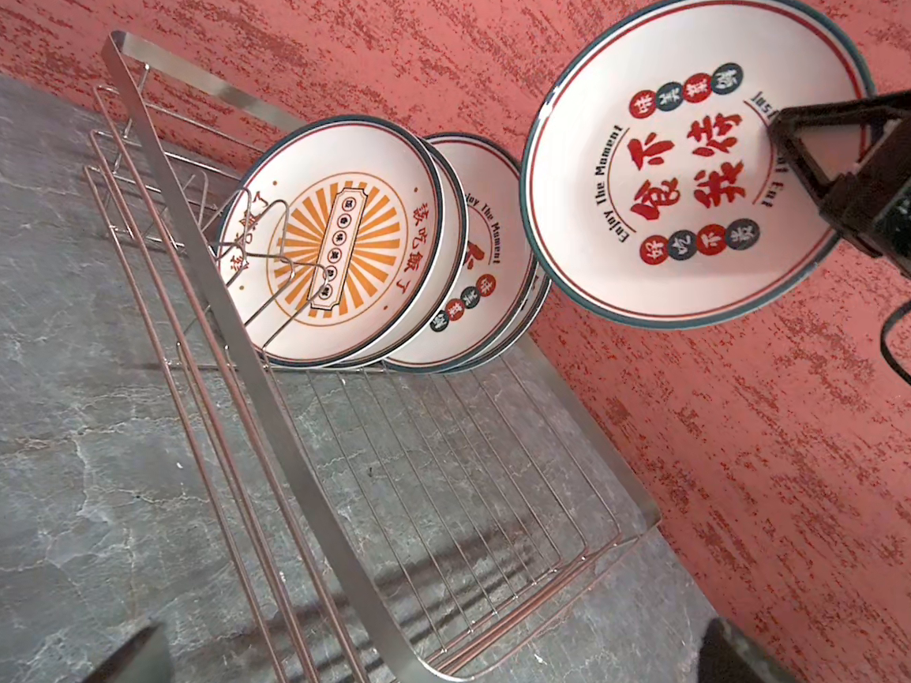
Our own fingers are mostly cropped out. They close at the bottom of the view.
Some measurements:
Prompt: left/right + up/down from the gripper axis to the small plate at pixel 668,155
Response: 15.6 centimeters to the right, 3.7 centimeters up.

Prompt: What forward advance puts the fingertips level with the small plate at pixel 668,155?
Response: Approximately 29.9 centimeters.

